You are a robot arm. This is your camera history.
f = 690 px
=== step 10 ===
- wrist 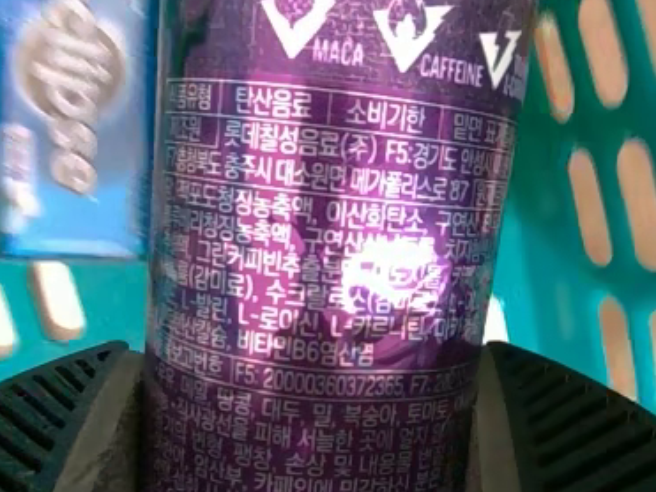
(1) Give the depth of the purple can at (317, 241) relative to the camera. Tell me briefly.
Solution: It's 90 mm away.
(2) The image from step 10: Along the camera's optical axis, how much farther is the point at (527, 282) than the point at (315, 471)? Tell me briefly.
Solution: 85 mm farther.
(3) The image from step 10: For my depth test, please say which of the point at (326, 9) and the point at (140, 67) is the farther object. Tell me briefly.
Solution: The point at (140, 67), by depth.
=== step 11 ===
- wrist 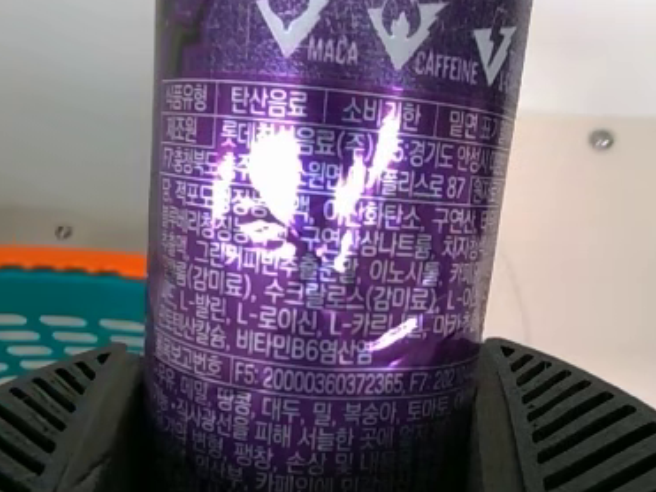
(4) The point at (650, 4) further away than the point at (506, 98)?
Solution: Yep.
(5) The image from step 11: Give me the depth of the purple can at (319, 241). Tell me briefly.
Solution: It's roughly 90 mm from the lens.
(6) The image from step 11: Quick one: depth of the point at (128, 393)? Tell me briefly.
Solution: The point at (128, 393) sits about 106 mm away.
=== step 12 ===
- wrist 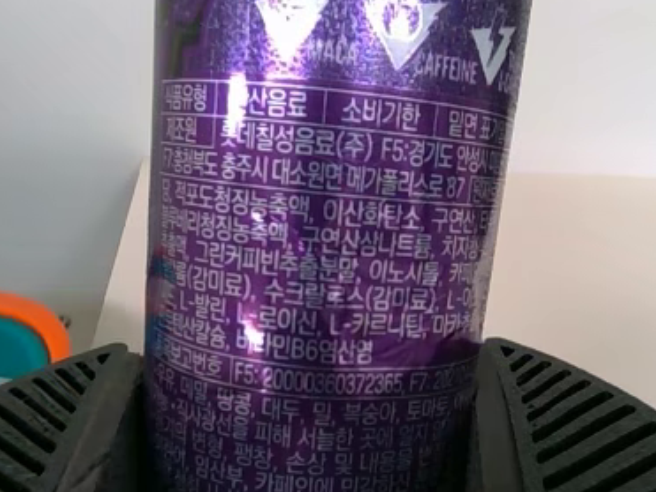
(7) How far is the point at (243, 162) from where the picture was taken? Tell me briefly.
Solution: Roughly 91 mm from the viewpoint.
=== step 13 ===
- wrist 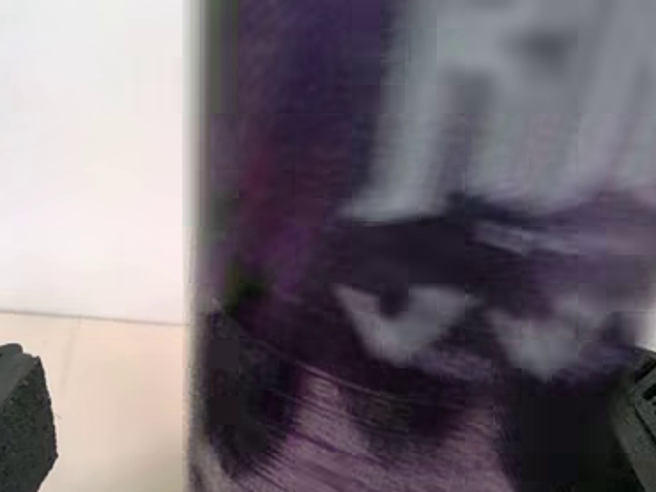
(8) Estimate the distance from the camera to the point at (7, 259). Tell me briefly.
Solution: Its depth is about 229 mm.
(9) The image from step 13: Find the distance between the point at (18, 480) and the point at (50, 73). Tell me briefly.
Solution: It comes to 135 mm.
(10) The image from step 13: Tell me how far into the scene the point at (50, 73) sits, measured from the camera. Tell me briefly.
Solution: That's 204 mm.
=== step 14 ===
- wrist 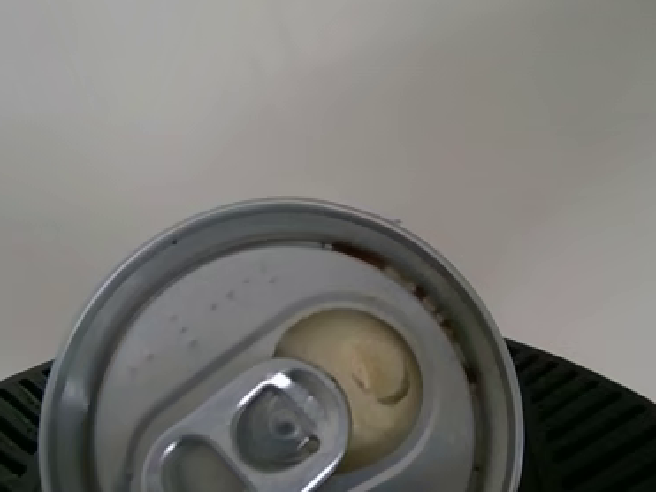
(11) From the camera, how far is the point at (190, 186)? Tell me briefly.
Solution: Looks like 269 mm.
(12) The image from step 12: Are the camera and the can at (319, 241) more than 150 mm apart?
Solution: Nope.
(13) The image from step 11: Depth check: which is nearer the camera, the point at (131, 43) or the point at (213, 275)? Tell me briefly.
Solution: The point at (213, 275), I think.
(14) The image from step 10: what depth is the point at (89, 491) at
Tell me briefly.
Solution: Looks like 85 mm.
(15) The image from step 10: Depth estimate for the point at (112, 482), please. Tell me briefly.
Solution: Somewhere near 95 mm.
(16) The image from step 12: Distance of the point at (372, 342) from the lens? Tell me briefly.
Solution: Somewhere near 92 mm.
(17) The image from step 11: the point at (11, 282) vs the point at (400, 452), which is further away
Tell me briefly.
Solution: Looks like the point at (11, 282).
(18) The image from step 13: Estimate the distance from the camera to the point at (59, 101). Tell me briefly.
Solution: Somewhere near 207 mm.
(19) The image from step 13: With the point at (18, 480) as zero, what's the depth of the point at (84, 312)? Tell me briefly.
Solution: About 135 mm further away.
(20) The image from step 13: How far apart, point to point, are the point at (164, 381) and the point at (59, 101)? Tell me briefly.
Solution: Best guess: 88 mm.
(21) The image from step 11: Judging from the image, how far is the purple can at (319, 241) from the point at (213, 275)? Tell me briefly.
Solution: Approximately 16 mm.
